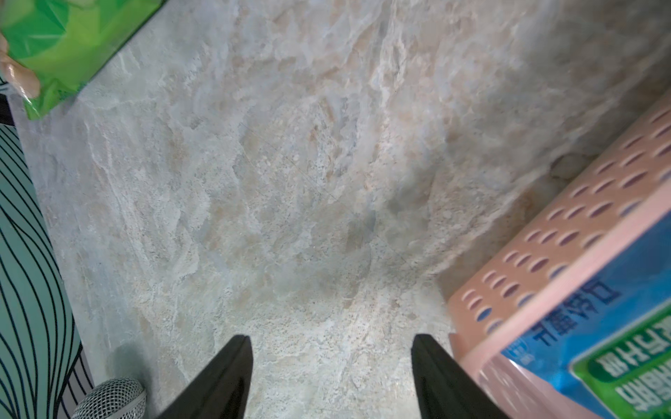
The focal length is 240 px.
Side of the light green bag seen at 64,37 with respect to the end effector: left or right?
left
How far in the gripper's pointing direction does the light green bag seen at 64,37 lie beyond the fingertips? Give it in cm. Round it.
19
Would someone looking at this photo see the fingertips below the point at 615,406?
no
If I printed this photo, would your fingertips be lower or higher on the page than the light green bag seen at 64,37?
lower
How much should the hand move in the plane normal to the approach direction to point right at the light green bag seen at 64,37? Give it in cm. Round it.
left 23, up 12
